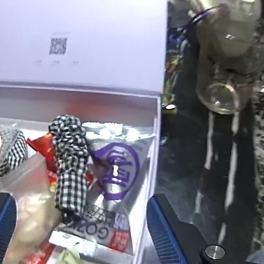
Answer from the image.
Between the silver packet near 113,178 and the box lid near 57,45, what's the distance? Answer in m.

They're about 0.155 m apart.

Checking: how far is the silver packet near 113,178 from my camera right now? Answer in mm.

It's roughly 211 mm from the lens.

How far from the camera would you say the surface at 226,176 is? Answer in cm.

I'd estimate 27.3 cm.

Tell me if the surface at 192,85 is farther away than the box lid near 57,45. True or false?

true

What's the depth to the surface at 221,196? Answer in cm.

It's 25.7 cm away.

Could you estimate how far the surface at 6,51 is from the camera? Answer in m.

The camera is 0.275 m from the surface at 6,51.

